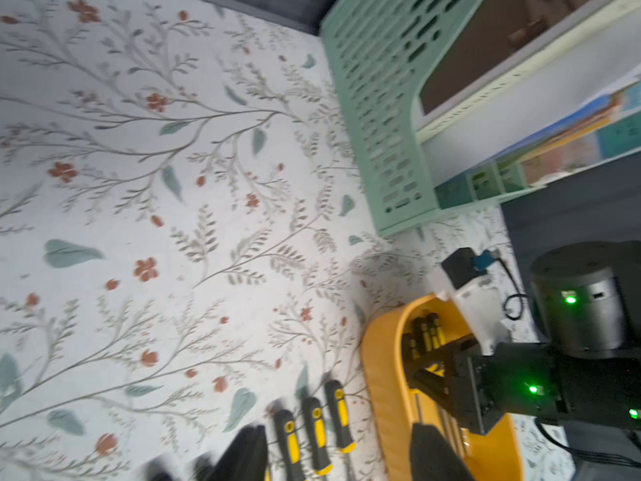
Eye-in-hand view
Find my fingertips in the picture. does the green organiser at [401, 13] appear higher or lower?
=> Higher
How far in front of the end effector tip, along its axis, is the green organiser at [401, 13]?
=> 31.6 centimetres
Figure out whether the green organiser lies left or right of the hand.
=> Right
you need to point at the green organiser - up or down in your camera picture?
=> Up
